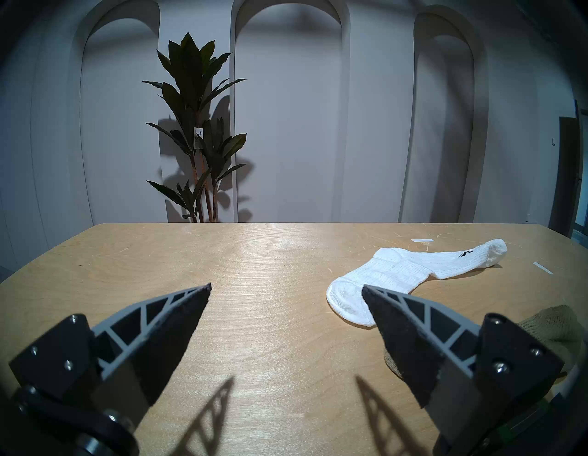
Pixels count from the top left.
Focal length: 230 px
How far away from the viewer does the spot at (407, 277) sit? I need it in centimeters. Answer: I'd say 26.6 cm.
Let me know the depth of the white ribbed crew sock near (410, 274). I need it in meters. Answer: Approximately 0.269 m.
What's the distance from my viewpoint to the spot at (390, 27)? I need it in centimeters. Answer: It's 132.4 cm away.
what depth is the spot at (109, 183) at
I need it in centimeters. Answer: 164.4 cm from the camera.
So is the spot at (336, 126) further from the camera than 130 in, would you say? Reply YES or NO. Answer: NO
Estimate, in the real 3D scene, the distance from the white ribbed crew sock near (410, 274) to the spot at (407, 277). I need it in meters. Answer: Roughly 0.007 m in a straight line.
